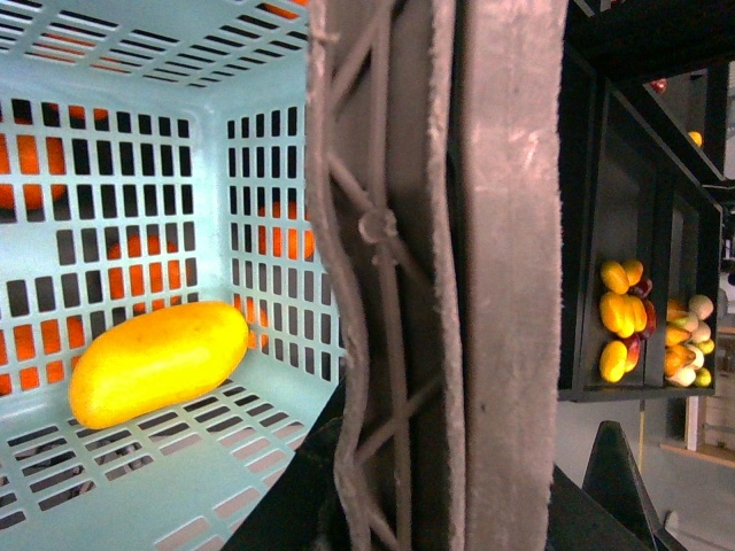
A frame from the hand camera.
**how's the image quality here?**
fairly clear but a bit grainy

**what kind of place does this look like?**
it looks like a produce area with fruit set out in dark bins or shelves.

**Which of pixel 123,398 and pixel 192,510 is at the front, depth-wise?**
Pixel 192,510

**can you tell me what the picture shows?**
a yellow, oblong fruit sits in a pale slotted plastic basket, with a big brownish-grey ribbed bar in front and more fruit in dark trays on the right.

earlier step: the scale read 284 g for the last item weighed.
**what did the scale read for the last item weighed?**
284 g

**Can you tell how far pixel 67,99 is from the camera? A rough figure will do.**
26 centimetres

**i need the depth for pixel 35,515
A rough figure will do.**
22 centimetres

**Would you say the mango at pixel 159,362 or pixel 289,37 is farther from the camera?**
The mango at pixel 159,362

